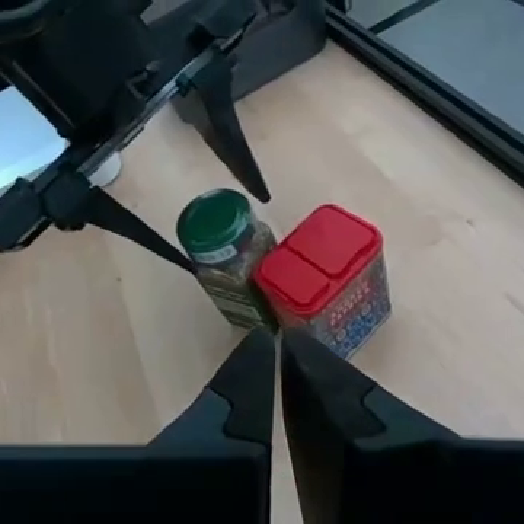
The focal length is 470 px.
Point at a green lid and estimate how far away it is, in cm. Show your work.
Location: (216, 216)
Endpoints: (179, 237), (248, 203)
Size in pixels = √((248 − 179)² + (237 − 203)²) = 77 px
True size ≈ 4.3 cm
Distance = focal length × true size / size in pixels = 470 × 4.3 / 77 = 26.2 cm
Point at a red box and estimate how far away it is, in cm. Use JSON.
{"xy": [322, 283], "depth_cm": 24.5}
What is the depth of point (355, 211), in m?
0.36
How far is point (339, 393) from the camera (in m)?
0.07
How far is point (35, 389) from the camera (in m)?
0.37
